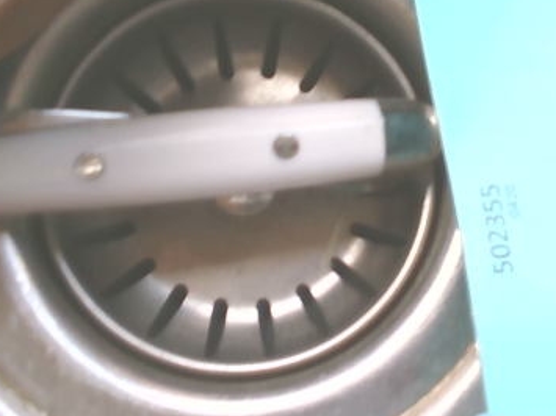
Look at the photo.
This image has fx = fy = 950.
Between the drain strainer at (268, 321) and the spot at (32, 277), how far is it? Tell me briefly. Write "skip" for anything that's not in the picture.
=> Around 0.047 metres.
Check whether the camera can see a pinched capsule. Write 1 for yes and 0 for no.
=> 0
